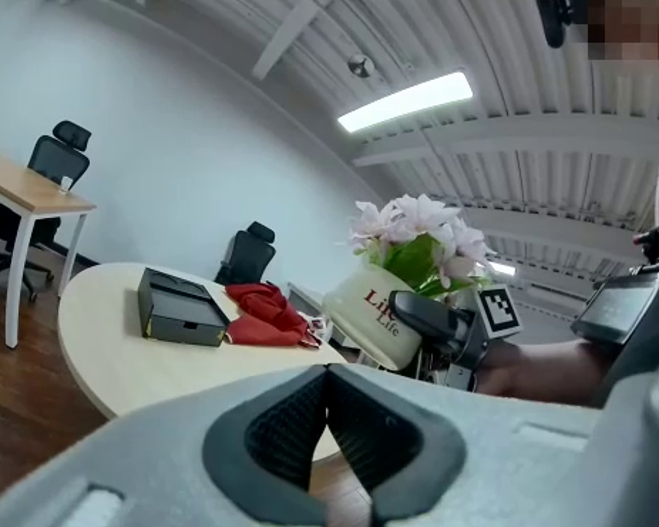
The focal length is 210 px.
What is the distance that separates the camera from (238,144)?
2129 millimetres

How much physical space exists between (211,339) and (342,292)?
1.447 feet

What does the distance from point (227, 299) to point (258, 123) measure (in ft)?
7.335

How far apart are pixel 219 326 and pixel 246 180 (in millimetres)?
2219

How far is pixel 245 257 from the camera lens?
2341 millimetres

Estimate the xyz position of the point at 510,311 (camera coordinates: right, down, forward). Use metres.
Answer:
(0.219, 0.057, 0.214)

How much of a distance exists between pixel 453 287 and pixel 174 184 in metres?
2.534

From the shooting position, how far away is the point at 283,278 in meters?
2.861

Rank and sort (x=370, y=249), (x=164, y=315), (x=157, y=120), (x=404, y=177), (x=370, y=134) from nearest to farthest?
(x=370, y=249), (x=164, y=315), (x=157, y=120), (x=370, y=134), (x=404, y=177)

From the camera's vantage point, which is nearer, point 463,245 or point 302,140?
point 463,245

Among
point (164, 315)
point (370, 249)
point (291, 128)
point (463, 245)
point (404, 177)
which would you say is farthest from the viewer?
point (404, 177)

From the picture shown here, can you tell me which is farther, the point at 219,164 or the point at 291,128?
the point at 291,128

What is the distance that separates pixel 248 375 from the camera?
0.466 m

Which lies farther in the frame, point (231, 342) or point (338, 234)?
point (338, 234)

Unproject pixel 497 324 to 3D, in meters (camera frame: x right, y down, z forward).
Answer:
(0.190, 0.068, 0.203)

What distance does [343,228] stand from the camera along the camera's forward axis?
3257 mm

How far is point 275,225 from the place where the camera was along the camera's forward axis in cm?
262.7

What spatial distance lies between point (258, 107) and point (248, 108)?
12.3 cm

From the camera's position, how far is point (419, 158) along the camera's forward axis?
8.721 ft

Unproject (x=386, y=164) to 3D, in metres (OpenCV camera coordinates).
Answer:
(0.892, -1.552, 3.147)

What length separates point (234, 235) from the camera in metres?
2.364

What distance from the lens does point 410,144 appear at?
221.5 cm

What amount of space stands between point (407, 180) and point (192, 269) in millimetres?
3345
